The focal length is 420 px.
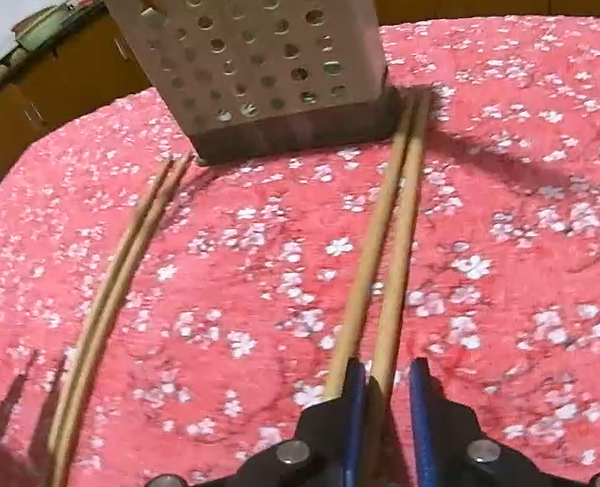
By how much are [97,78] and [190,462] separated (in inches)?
72.62

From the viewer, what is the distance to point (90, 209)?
0.296 meters

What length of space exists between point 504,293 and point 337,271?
0.216 feet

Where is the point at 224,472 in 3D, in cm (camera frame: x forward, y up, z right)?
(12.8, -7.7, -2.9)

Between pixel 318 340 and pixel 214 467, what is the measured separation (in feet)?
0.198

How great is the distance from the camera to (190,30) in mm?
191

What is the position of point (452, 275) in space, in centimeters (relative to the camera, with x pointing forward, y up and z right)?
(14.5, -1.2, 5.5)

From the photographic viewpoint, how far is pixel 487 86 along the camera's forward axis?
0.726 ft

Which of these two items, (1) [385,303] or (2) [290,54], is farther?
(2) [290,54]

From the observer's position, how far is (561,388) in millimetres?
103

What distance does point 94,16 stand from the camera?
1.335m

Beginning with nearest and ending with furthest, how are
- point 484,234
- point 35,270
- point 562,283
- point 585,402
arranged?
point 585,402, point 562,283, point 484,234, point 35,270

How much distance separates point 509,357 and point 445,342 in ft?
0.072

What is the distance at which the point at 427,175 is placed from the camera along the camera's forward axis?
0.186 metres

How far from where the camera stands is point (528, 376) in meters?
0.110

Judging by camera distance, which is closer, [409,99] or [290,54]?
[290,54]

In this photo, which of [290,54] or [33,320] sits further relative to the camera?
[33,320]

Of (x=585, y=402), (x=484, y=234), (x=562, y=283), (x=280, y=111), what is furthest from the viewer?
(x=280, y=111)

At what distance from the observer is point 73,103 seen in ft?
5.287

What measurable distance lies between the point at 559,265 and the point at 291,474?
0.119m

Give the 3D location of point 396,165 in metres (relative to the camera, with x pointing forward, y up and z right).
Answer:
(0.195, 0.038, 0.045)

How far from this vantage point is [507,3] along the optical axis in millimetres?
1043

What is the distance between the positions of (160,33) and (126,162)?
153 millimetres
